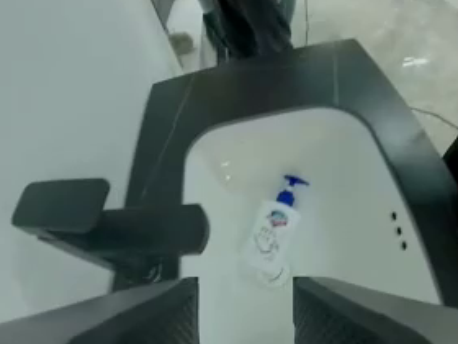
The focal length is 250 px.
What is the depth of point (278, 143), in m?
0.43
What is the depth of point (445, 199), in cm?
26.6
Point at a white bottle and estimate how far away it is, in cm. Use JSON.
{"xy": [277, 218], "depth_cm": 39.9}
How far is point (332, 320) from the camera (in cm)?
6.6
